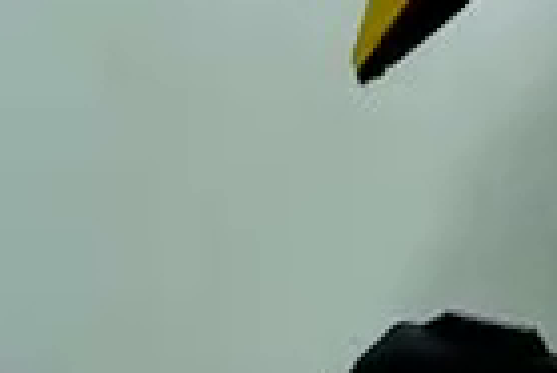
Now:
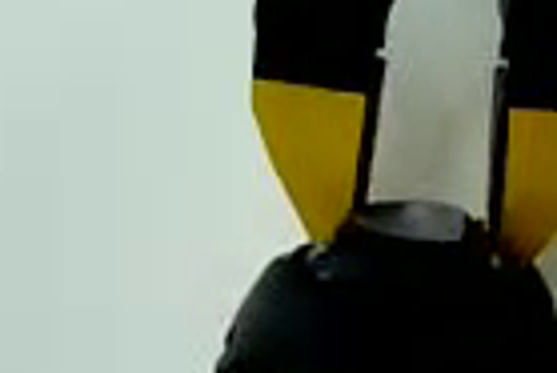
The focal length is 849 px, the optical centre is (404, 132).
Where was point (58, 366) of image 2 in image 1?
out of view
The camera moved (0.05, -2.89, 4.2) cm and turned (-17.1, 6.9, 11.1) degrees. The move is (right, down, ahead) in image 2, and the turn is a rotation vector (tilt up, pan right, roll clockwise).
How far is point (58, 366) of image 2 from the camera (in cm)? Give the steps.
In image 1: out of view, so can't triangulate
Depth ≈ 17.5 cm
